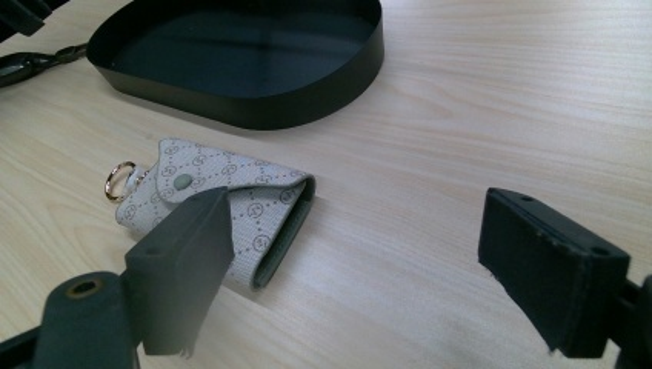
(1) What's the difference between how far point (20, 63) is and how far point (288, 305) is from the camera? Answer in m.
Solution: around 0.205 meters
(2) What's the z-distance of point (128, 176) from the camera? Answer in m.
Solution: around 0.222 meters
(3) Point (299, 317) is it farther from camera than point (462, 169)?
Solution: nope
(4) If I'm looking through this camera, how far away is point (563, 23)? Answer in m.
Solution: around 0.233 meters
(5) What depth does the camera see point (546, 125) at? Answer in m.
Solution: around 0.186 meters
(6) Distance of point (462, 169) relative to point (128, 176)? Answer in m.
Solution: around 0.210 meters
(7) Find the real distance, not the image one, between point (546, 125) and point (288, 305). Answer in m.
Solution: around 0.170 meters
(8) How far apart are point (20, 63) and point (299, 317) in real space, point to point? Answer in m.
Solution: around 0.429 meters
